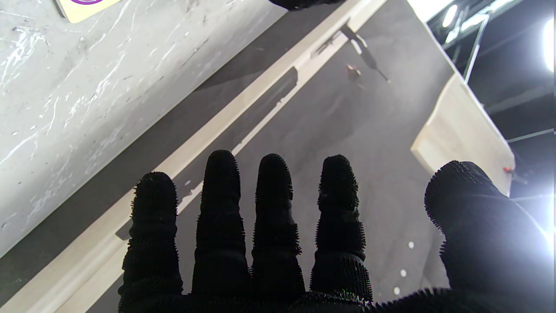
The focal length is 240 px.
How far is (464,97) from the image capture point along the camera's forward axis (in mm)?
1010

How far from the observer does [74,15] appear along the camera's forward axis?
17.5cm

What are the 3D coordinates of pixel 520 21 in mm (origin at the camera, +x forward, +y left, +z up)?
(2856, -3036, 1706)

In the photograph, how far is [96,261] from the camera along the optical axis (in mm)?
407

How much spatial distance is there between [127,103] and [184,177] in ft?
0.687

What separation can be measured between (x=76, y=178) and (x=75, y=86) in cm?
21.7

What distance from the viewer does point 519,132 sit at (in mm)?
2869

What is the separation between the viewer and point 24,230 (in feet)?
1.185

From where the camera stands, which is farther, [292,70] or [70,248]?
[292,70]

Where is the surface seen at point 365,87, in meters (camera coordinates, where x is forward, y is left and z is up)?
(0.794, -0.305, 0.239)

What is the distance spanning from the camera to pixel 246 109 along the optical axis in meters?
0.614

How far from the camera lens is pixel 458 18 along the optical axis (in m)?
3.122

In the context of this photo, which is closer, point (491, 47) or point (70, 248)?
point (70, 248)

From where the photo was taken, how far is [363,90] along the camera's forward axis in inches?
31.03

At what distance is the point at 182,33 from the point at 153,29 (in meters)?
0.061

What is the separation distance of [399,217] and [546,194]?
3.180 meters

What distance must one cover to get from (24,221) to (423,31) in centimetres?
131.6

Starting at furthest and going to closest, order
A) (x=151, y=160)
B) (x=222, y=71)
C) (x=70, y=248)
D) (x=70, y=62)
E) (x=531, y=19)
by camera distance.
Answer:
(x=531, y=19) > (x=222, y=71) > (x=151, y=160) > (x=70, y=248) > (x=70, y=62)

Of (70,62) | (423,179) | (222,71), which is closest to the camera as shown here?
(70,62)

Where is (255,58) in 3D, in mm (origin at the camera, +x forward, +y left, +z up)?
(656, 52, 279)

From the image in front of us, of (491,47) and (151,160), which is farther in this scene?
(491,47)

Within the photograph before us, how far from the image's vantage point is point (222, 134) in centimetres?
57.3

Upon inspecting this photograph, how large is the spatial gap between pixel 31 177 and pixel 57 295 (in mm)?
223
